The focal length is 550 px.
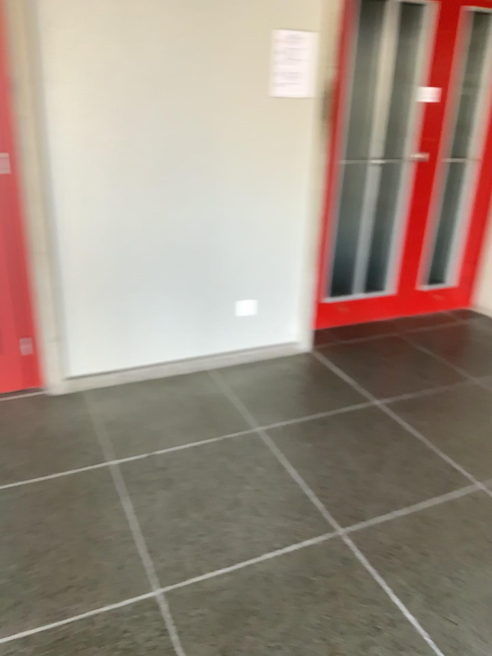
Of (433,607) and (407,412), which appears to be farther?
(407,412)

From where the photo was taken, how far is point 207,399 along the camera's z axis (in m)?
2.79

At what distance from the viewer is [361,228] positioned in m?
3.52

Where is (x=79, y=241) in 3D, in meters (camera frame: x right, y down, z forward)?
(-0.78, -0.40, 2.58)

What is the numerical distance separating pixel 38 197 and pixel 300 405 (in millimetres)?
1564

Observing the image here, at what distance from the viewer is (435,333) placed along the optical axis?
12.2 ft

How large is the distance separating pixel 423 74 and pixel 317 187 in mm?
1095

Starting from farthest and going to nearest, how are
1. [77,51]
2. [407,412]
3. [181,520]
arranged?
[407,412] > [77,51] > [181,520]

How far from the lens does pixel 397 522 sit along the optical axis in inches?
80.0

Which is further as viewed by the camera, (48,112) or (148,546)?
(48,112)

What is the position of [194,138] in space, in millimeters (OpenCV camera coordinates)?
(-248, -890, 2615)

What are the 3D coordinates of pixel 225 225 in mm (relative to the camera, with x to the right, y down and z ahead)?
(-111, -519, 2848)

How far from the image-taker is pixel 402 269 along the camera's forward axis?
12.3ft

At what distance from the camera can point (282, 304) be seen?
10.4 ft

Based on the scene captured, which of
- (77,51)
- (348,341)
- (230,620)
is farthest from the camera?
(348,341)

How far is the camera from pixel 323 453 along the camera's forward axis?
7.91 ft

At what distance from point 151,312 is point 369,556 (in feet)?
5.23

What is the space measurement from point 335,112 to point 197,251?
1.02 m

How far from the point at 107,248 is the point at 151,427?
2.88 ft

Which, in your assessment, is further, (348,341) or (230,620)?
(348,341)

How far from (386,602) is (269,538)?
0.44m

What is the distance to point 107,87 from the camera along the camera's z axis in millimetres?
2383

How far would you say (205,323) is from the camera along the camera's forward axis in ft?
9.91
